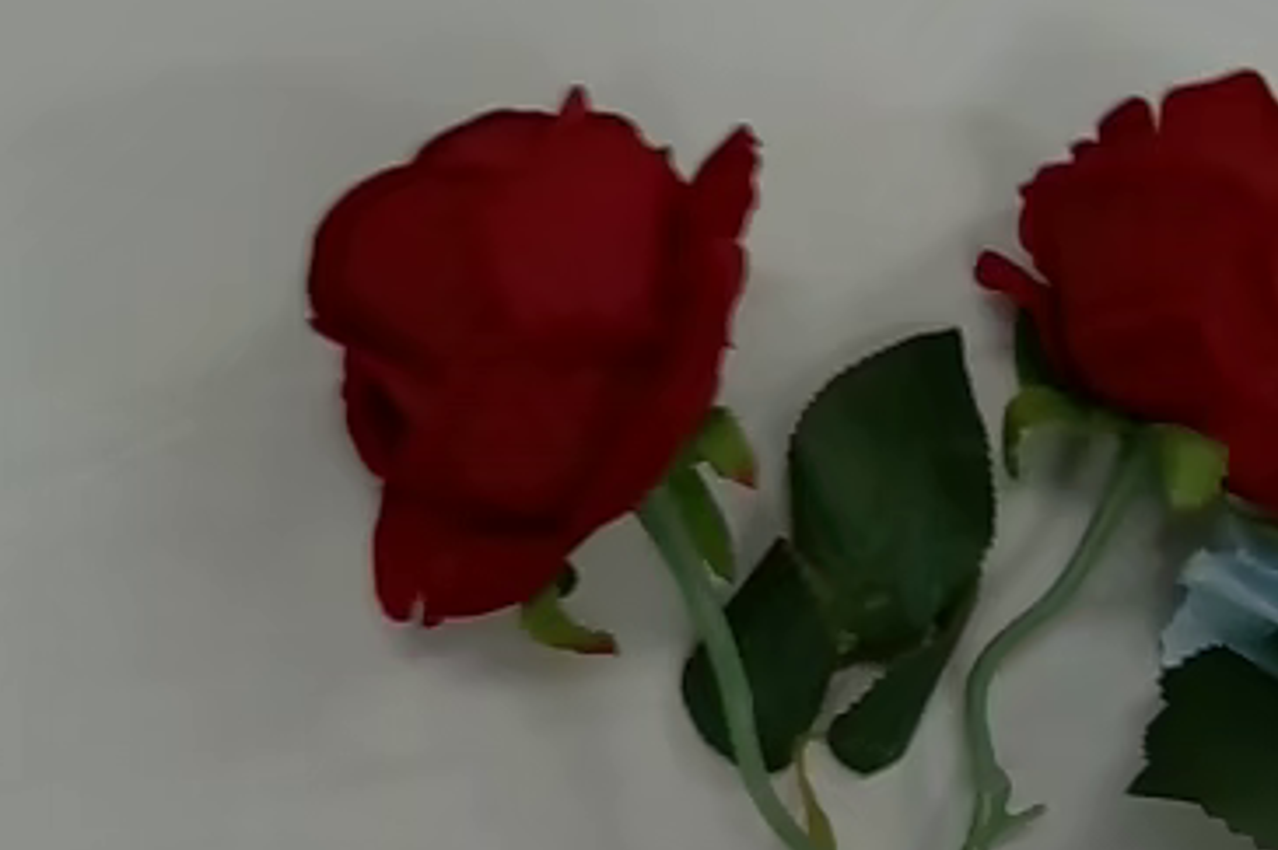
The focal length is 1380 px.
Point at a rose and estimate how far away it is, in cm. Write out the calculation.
Location: (516, 337)
Edge pixels: (504, 108), (602, 524)
Span in the image = √((602 - 504)² + (524 - 108)²) = 427 px
Physical span ≈ 6.9 cm
Depth = focal length × physical span / span in the image = 1380 × 6.9 / 427 = 22.3 cm
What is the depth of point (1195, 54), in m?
0.328
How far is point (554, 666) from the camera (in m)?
0.265
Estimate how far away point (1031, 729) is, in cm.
29.1
